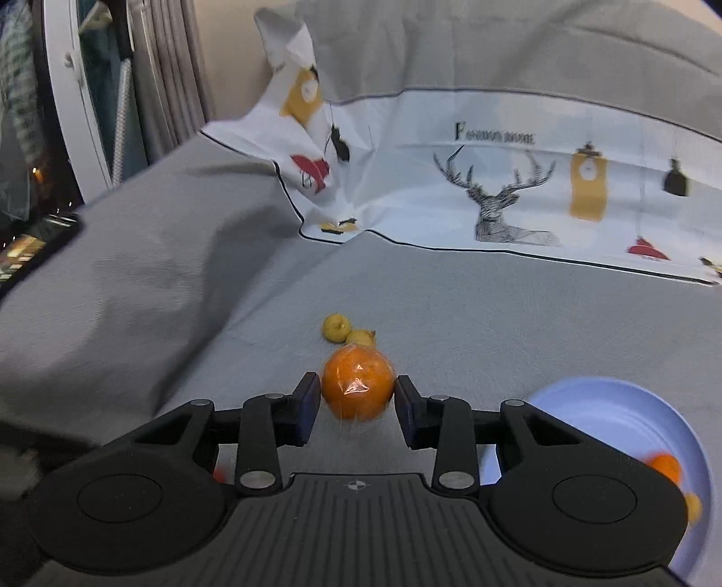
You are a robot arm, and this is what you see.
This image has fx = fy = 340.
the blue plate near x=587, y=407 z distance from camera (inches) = 8.2
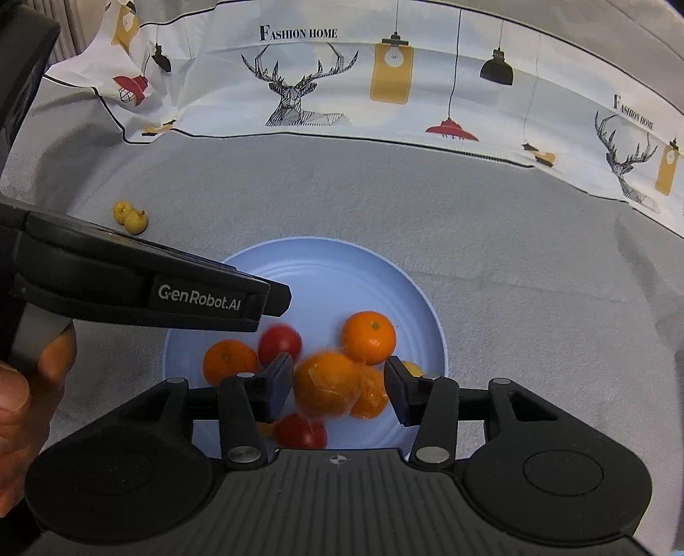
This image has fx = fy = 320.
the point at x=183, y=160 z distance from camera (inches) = 14.6
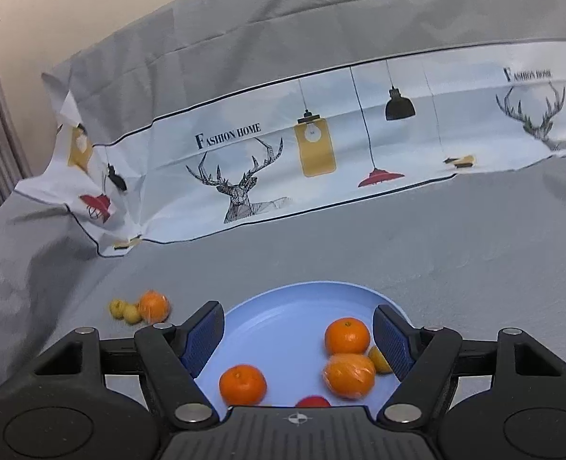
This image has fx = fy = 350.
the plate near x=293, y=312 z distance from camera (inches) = 14.0
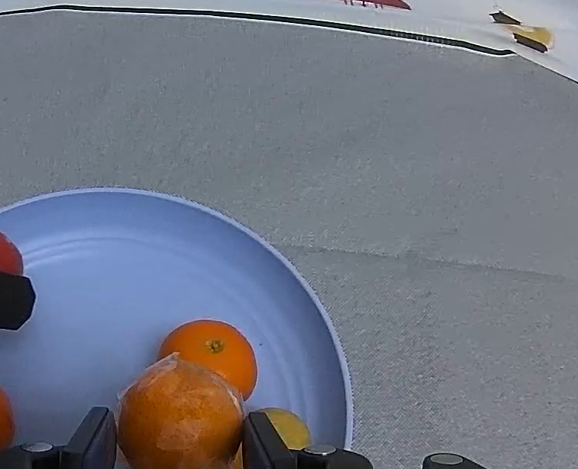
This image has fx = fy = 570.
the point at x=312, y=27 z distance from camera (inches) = 16.1
